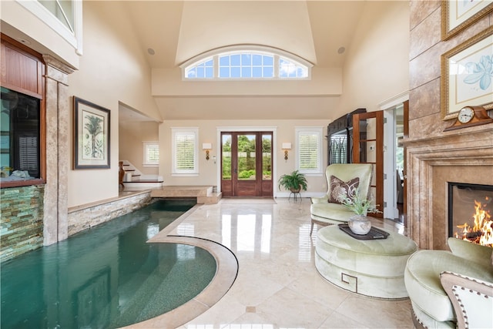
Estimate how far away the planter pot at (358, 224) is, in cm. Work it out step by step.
Edge pixels: (347, 224), (371, 224)
Actual span ≈ 23.3 cm
Span in the image = 371 - 347 = 24 px
Focal length ≈ 200 px
Depth = focal length * actual span / span in the image = 200 * 23.3 / 24 = 194.2 cm
